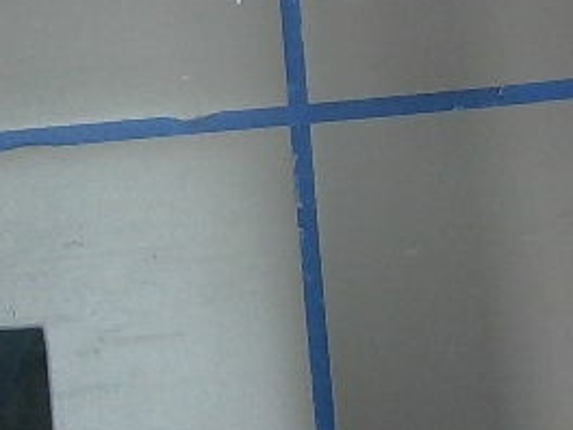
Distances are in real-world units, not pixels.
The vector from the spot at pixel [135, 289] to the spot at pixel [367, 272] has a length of 11.7 centimeters.
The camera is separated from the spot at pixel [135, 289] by 51.8 centimeters.
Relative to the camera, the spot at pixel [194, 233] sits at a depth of 51.5 centimeters.
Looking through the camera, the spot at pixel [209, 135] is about 50.9 centimeters away.
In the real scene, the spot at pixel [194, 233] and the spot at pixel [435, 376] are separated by 14.2 centimeters, point to point.
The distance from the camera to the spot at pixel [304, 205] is 51.4 centimeters.
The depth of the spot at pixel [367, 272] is 51.9 centimeters.
